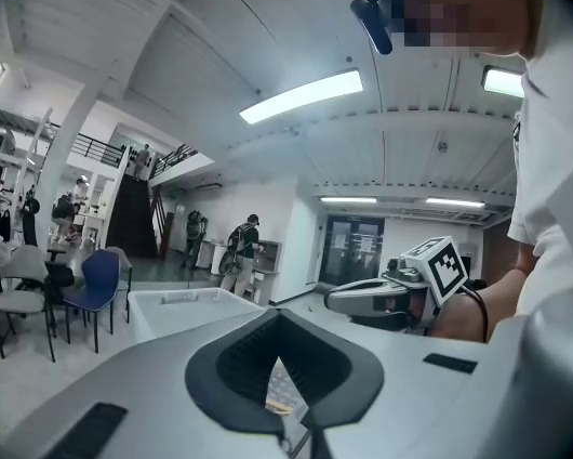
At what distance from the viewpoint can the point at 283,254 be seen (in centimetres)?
331.6

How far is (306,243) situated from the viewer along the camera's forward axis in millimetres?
4137

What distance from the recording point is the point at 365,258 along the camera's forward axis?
4.71m

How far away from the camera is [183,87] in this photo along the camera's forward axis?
1.38 meters

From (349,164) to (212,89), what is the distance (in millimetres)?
2459

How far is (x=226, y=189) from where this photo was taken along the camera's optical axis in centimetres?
439.5

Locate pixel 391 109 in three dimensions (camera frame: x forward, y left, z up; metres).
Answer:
(1.435, -1.221, 1.344)

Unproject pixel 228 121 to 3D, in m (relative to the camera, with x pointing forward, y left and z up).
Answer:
(2.062, 0.840, 1.609)

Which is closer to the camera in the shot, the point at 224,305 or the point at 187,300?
the point at 187,300

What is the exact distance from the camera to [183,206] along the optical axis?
5.30 meters

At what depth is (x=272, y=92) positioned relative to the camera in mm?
1514

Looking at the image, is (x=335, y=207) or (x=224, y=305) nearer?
(x=224, y=305)

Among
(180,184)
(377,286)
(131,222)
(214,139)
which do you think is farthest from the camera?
(180,184)

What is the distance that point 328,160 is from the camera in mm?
2799

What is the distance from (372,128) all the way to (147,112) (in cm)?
304.0

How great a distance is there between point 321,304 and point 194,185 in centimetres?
514.6

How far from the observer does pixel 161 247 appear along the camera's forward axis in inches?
141.06

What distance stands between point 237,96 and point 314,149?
4.759 feet

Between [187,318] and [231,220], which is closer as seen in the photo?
[187,318]

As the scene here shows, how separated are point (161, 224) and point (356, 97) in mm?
5337

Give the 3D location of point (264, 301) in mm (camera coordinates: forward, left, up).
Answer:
(3132, 437, -1468)

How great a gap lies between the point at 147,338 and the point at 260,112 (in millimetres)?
1811

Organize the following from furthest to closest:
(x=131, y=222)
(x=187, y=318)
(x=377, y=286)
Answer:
(x=131, y=222) → (x=187, y=318) → (x=377, y=286)
